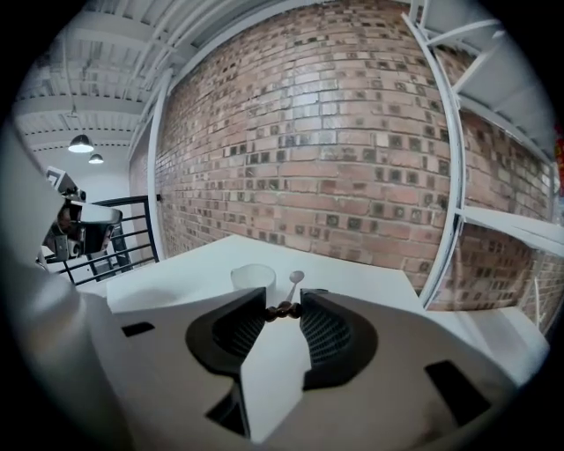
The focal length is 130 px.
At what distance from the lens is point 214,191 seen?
768 mm

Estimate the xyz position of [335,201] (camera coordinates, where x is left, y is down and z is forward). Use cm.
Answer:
(-19.8, -8.4, 47.4)

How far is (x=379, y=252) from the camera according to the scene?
0.43 metres

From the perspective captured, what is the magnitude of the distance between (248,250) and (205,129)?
2.868 feet

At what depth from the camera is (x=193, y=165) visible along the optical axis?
843 mm

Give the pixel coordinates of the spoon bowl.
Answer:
(297, 279)

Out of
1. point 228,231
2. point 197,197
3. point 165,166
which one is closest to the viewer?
point 228,231

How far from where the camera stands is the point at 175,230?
1.19m

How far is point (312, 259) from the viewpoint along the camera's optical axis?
503mm

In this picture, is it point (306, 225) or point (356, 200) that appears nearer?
point (356, 200)

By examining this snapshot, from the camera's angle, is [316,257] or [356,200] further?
[316,257]

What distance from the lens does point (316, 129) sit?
445mm

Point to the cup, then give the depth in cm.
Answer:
(253, 277), 27.7 cm

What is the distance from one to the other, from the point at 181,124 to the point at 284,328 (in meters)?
1.59

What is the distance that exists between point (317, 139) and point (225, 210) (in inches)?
24.08

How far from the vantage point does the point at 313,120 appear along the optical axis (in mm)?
443

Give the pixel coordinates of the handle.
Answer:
(285, 308)

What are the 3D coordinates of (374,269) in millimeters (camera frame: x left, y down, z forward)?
(-344, 169, 422)

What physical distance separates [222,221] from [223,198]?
0.467 ft

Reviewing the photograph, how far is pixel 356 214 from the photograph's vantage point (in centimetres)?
44.8
